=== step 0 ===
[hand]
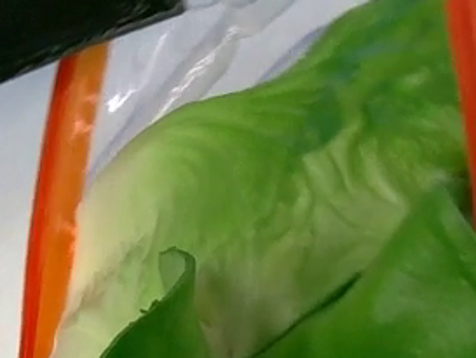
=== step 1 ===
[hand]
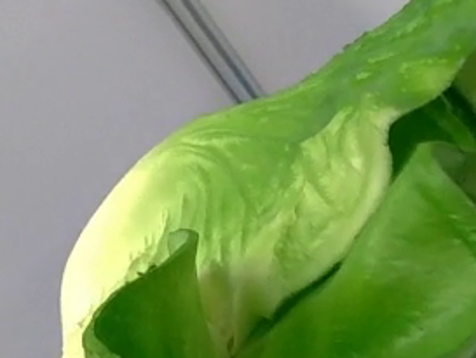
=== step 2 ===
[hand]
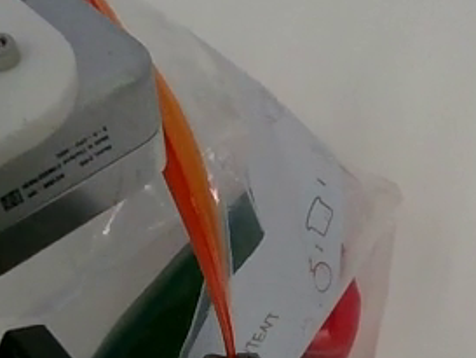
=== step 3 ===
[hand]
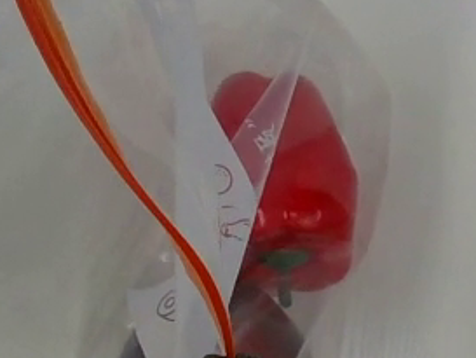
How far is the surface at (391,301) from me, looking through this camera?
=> The estimated depth of the surface at (391,301) from the camera is 32.8 centimeters.
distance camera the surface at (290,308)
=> From the lens, the surface at (290,308) is about 32.5 centimeters away.
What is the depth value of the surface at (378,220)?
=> From the lens, the surface at (378,220) is about 33.8 centimeters away.
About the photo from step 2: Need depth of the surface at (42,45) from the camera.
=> The z-distance from the camera to the surface at (42,45) is 10.3 centimeters.
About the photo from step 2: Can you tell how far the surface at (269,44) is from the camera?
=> The distance between the lens and the surface at (269,44) is 39.5 centimeters.
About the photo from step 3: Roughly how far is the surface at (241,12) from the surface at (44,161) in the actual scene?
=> The real-world distance between the surface at (241,12) and the surface at (44,161) is approximately 12.2 centimeters.
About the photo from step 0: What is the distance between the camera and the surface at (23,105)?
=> The estimated depth of the surface at (23,105) from the camera is 41.4 centimeters.
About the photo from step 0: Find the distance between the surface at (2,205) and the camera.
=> The distance from the camera to the surface at (2,205) is 38.3 centimeters.
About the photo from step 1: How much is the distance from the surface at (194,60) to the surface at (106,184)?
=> The surface at (194,60) and the surface at (106,184) are 19.3 centimeters apart.
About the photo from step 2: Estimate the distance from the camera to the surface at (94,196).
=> The depth of the surface at (94,196) is 11.5 centimeters.
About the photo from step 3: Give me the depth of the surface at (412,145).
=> The surface at (412,145) lies at roughly 34.8 centimeters from the camera.
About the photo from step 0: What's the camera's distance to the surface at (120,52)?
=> The depth of the surface at (120,52) is 40.1 centimeters.
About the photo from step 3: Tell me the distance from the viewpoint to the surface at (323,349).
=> The photo places the surface at (323,349) at a depth of 32.1 centimeters.
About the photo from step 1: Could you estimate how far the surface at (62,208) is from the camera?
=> Relative to the camera, the surface at (62,208) sits at a depth of 76.9 centimeters.
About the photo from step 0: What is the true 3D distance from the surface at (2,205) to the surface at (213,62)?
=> The surface at (2,205) and the surface at (213,62) sit about 14.1 centimeters from each other.
